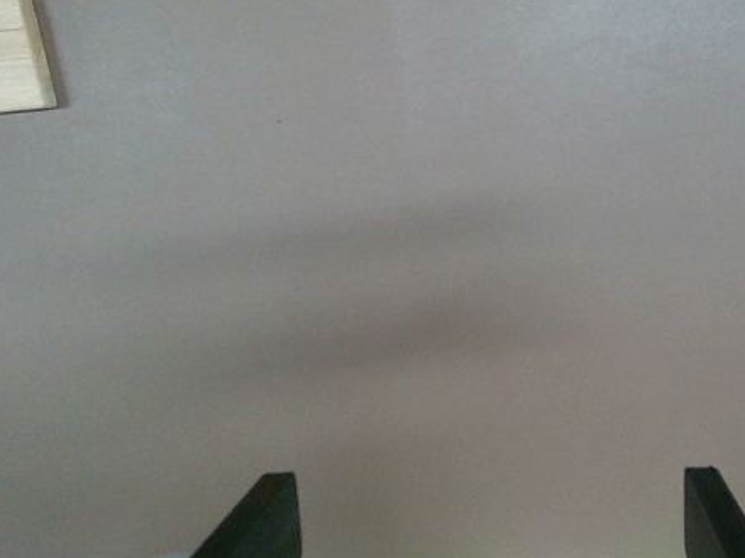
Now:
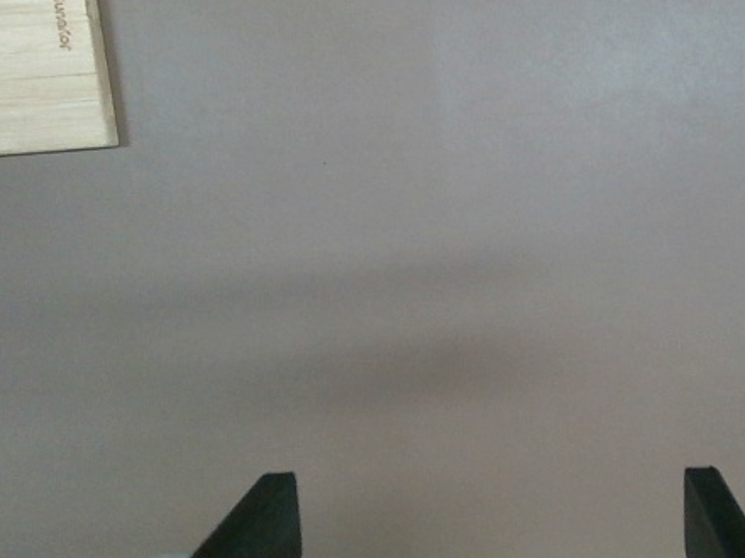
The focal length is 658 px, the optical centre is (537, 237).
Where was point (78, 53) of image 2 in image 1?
[3, 6]
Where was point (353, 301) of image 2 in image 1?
[316, 264]
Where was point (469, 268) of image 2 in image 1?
[435, 226]
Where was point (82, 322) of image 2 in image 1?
[33, 293]
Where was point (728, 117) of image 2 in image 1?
[700, 63]
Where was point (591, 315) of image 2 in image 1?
[563, 272]
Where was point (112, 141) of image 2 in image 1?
[49, 102]
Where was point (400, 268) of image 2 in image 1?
[363, 228]
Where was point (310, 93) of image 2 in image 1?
[259, 47]
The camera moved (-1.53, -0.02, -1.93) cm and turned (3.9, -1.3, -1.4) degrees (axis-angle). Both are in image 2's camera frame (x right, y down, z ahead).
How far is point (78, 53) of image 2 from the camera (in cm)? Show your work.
Match in image 1: (3, 6)
Lens distortion: small
With the camera's turn undone = (3, 6) rotated by (-3.9, 1.3, 1.4) degrees = (43, 47)
Disparity in x = 43 - 78 = -35 px
Pixels from centre = 43 - 537 = -494 px
Depth = (focal length × move right - pixels from centre × move ahead) / disparity = (658 × (-1.53) - (-494) × (-1.93)) / (-35) = (-1006.74 - 953.42) / (-35) = -1960.16 / (-35) = 56.0 cm
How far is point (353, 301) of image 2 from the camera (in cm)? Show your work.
Match in image 1: (316, 264)
Lens distortion: small
With the camera's turn undone = (316, 264) rotated by (-3.9, 1.3, 1.4) degrees = (330, 303)
Disparity in x = 330 - 353 = -23 px
Pixels from centre = 330 - 537 = -207 px
Depth = (focal length × move right - pixels from centre × move ahead) / disparity = (658 × (-1.53) - (-207) × (-1.93)) / (-23) = (-1006.74 - 399.51) / (-23) = -1406.25 / (-23) = 61.1 cm
